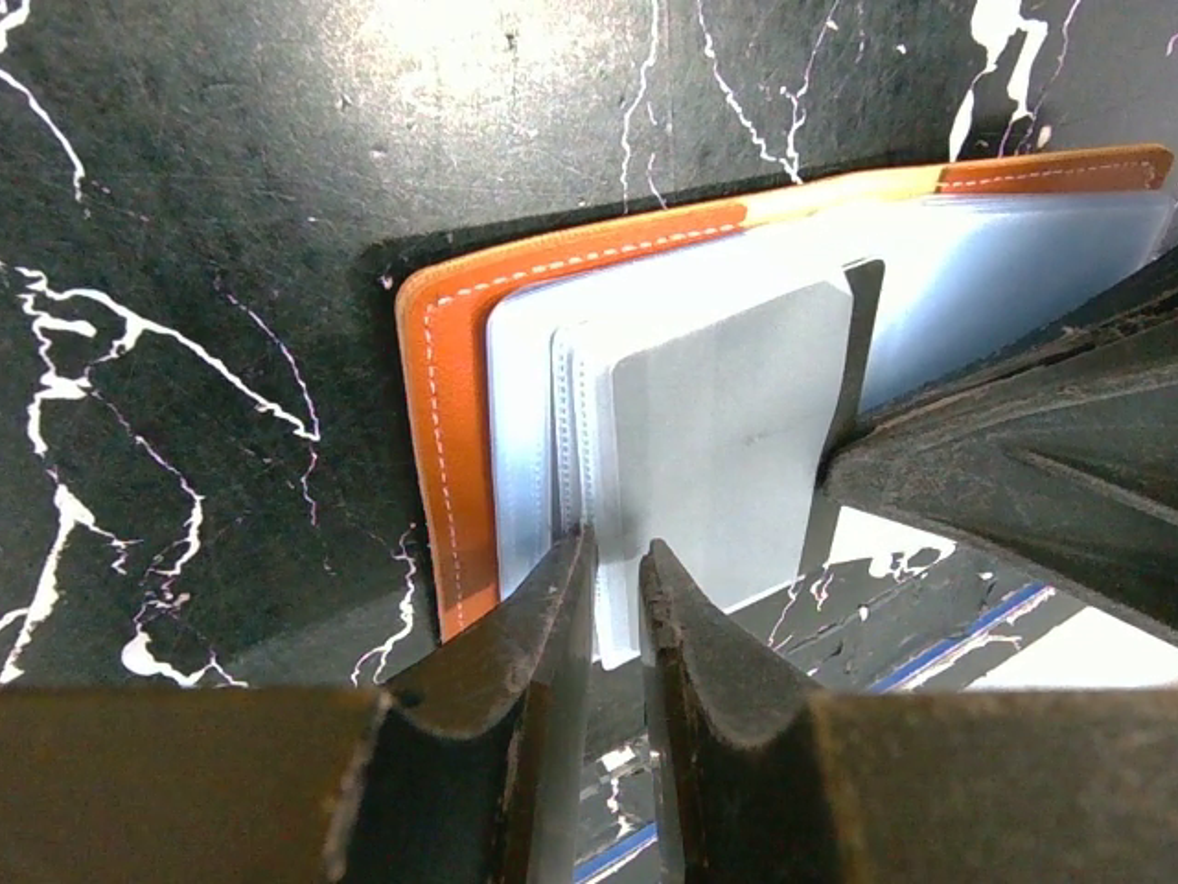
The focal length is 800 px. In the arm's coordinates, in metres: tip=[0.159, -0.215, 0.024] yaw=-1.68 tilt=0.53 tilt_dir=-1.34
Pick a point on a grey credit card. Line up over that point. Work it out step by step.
Grey credit card: pixel (720, 431)
Going straight down, the gripper lands at: (609, 543)
Gap right in the image ≈ 0.023 m
Gap up in the image ≈ 0.018 m
Image right, in the arm's axes = (cos(yaw), sin(yaw)) = (cos(-1.68), sin(-1.68)) = (-0.109, -0.994)
Image up, in the arm's axes = (-sin(yaw), cos(yaw)) = (0.994, -0.109)
Move = gap right × image right + gap up × image up = 0.023 × (-0.109, -0.994) + 0.018 × (0.994, -0.109) = (0.015, -0.025) m
New position = tip + move = (0.159, -0.215) + (0.015, -0.025) = (0.174, -0.240) m
Length of the move = √(0.015² + (-0.025)²) = 0.029 m
Lined up to begin with (within 0.02 m)? 0.029 ≥ 0.02, so no
